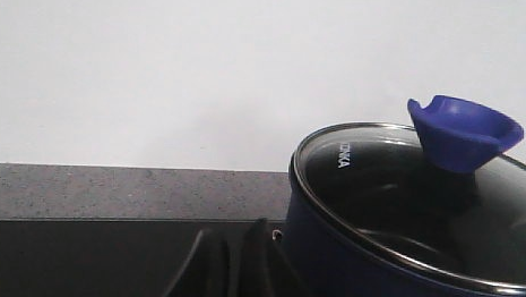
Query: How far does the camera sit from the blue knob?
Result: approximately 282 millimetres
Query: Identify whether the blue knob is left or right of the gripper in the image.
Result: right
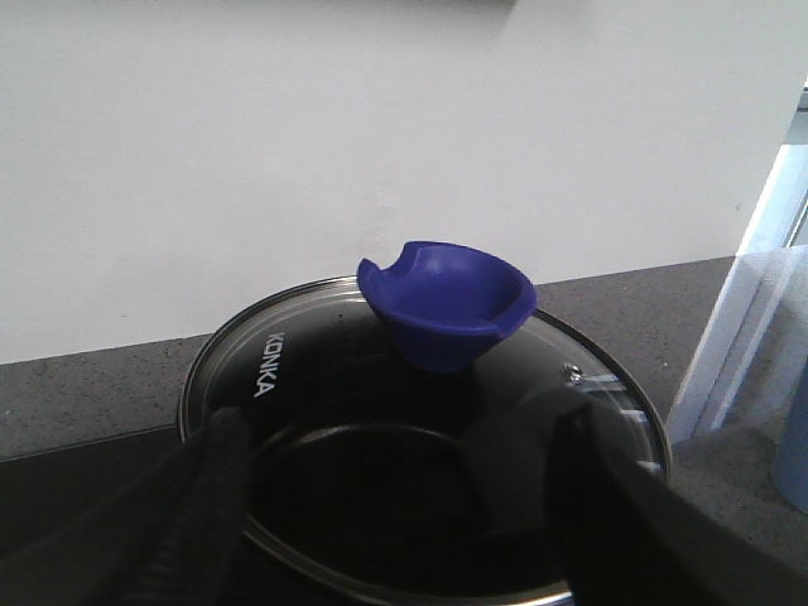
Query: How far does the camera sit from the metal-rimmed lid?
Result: approximately 181 millimetres
